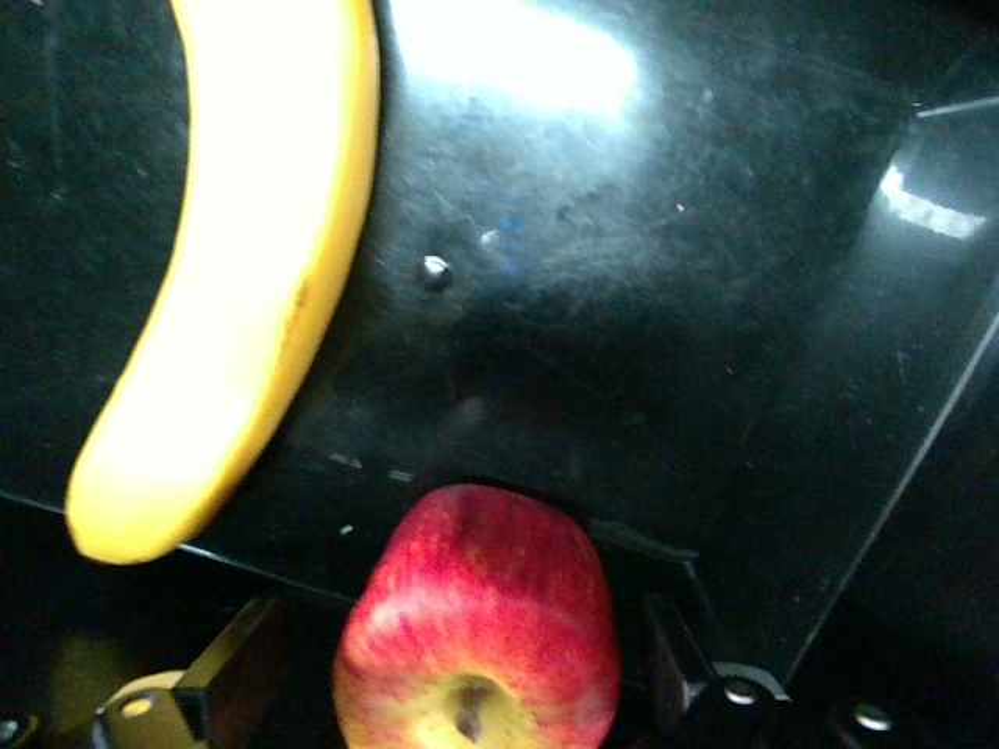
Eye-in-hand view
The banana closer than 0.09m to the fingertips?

No.

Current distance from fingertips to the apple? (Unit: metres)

0.043m.

